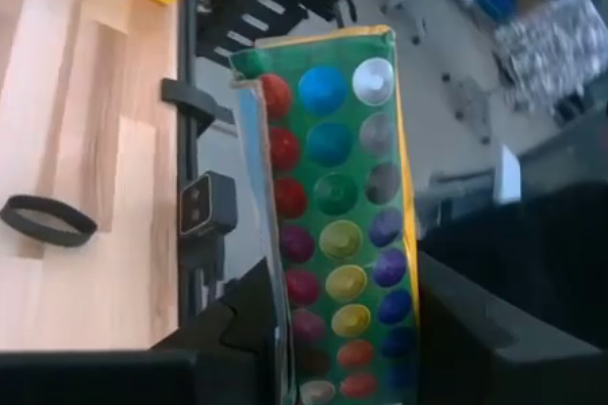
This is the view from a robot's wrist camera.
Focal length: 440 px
Give me the depth of the black loop clip at (50, 207). A rough figure will do. Say it as you would aloud. Answer: two hundred ninety-three millimetres
How wide does the hand have to open to take the black loop clip at (50, 207)? A rough figure will do. Say it as you would aloud. Answer: twenty-eight millimetres
